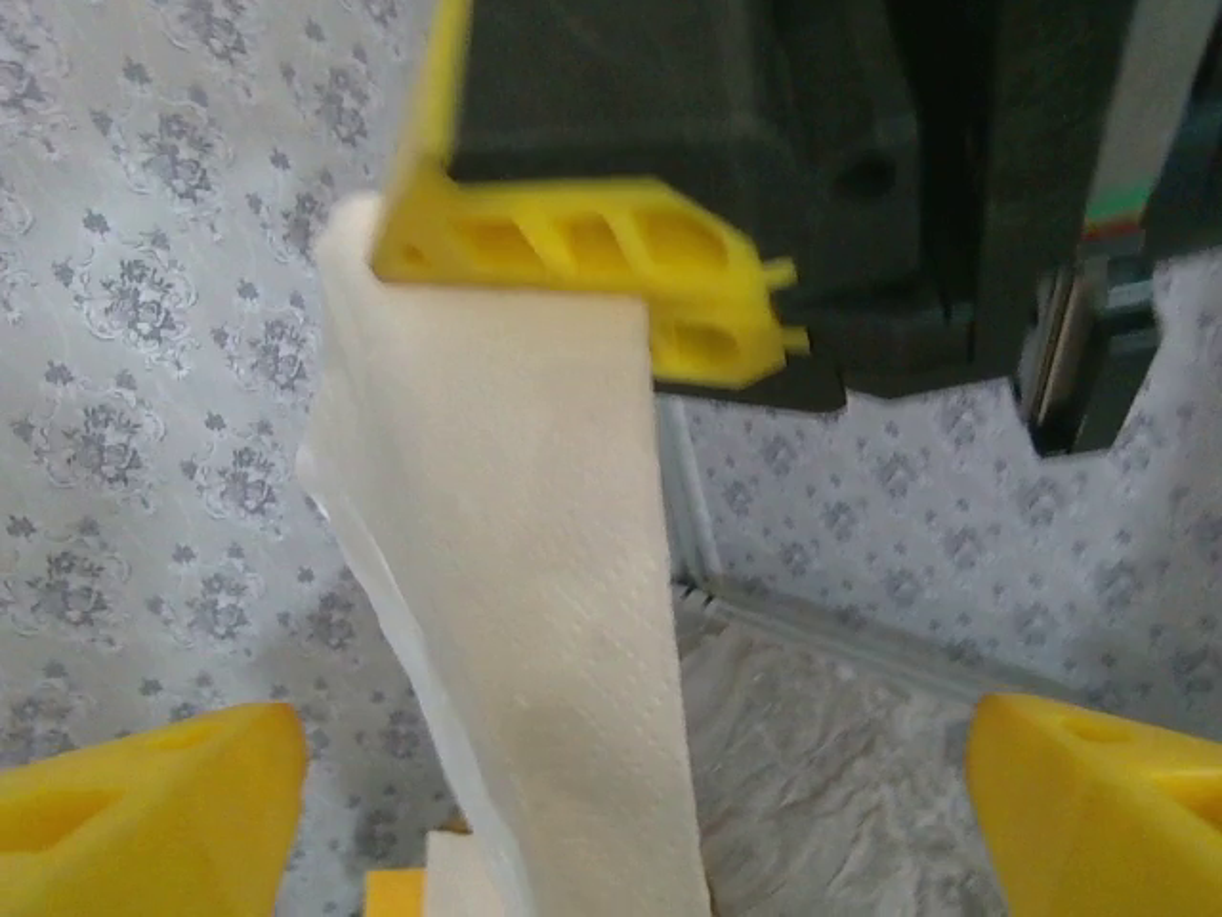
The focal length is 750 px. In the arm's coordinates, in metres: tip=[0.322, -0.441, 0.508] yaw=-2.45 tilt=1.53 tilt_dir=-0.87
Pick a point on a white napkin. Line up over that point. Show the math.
White napkin: pixel (554, 631)
Spot straight below the gripper: (630, 741)
Gap right in the image: about -0.004 m
Gap up in the image: about 0.000 m
Image right, in the arm's axes = (cos(yaw), sin(yaw)) = (cos(-2.45), sin(-2.45)) = (-0.770, -0.638)
Image up, in the arm's axes = (-sin(yaw), cos(yaw)) = (0.638, -0.770)
Move = gap right * image right + gap up * image up = -0.004 * (-0.770, -0.638) + 0.000 * (0.638, -0.770) = (0.003, 0.003) m
New position = tip + move = (0.322, -0.441) + (0.003, 0.003) = (0.325, -0.438) m
Distance to move = sqrt(0.003^2 + 0.003^2) = 0.004 m
Lined up before the move (within 0.02 m)? 0.004 < 0.02, so yes
